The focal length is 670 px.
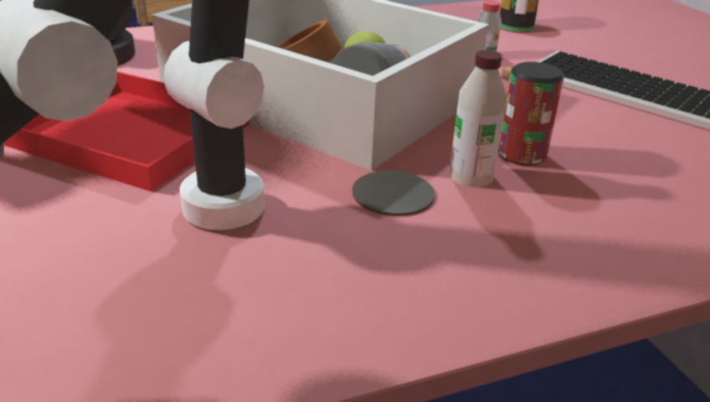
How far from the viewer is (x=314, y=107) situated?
0.873 m

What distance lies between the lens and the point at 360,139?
33.43 inches

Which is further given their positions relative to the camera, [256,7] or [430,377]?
[256,7]

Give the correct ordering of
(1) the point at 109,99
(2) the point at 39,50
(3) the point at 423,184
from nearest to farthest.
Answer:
(2) the point at 39,50, (3) the point at 423,184, (1) the point at 109,99

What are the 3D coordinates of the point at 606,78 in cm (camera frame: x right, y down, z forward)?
(41.9, -20.4, 111.9)

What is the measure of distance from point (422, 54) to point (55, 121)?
0.518 m

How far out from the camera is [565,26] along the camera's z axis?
1413mm

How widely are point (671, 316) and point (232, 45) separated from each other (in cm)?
50.2

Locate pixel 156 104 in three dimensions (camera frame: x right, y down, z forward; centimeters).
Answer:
(-29.7, -14.4, 100.2)

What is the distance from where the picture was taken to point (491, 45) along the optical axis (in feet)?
3.955

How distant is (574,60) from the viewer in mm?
1186

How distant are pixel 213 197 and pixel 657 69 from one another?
884 millimetres

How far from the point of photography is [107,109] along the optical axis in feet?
3.219

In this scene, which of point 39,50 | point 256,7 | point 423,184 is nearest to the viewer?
point 39,50

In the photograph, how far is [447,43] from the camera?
3.031 ft

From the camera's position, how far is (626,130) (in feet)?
3.250

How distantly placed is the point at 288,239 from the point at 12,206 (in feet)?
1.053

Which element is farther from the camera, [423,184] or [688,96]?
[688,96]

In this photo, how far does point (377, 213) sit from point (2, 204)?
1.402 ft

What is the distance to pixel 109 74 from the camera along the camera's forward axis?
0.484 meters

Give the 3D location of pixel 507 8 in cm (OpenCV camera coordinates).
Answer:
(30.7, -38.6, 134.8)

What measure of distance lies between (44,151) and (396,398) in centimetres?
56.4

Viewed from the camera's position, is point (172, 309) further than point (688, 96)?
No
